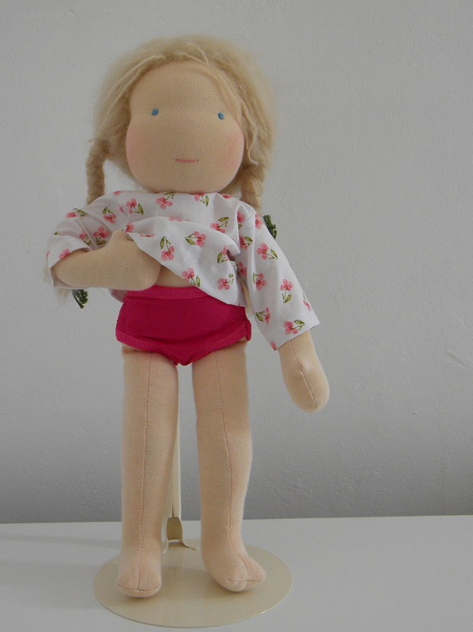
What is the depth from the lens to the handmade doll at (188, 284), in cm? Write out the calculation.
Edge pixels: (132, 52), (251, 589)
Actual span across the view ≈ 40.1 cm
Apparent span = √((251 − 132)² + (589 − 52)²) = 550 px
Focal length ≈ 1000 px
Depth = focal length × actual span ÷ apparent span = 1000 × 40.1 ÷ 550 = 72.9 cm
